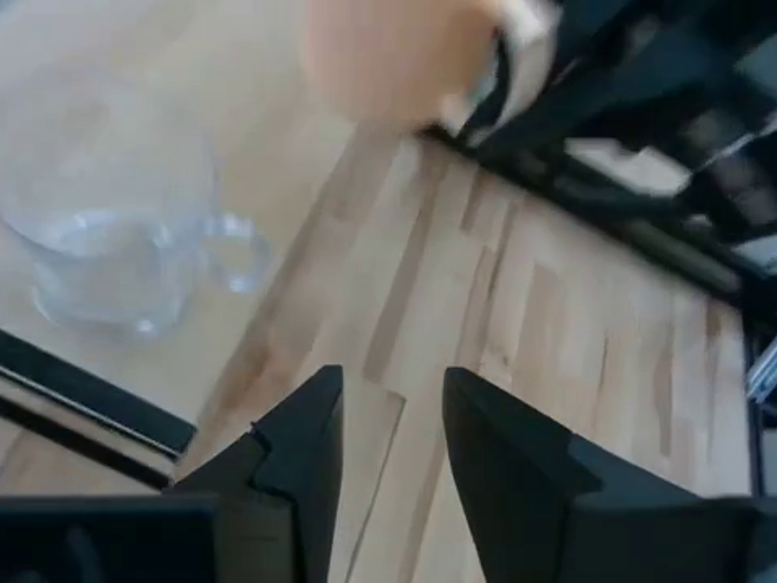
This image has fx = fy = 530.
<question>With the handle at <225, 225> as the reference, is the cup at <89, 164> to its left or right in the image?
A) right B) left</question>
<answer>B)</answer>
<question>Which way in the image, up or down, should the robot move the orange mug at <395, 54> to put it at the cup at <89, 164>?
A) down B) up</question>
<answer>A)</answer>
<question>Tell me whether the orange mug at <395, 54> needs to go down or up in the image to reach the handle at <225, 225>.
A) down B) up</question>
<answer>A)</answer>
<question>I'm trying to figure out the layout here. Is the cup at <89, 164> on the left or the right of the orange mug at <395, 54> in the photo?
A) left B) right</question>
<answer>A)</answer>
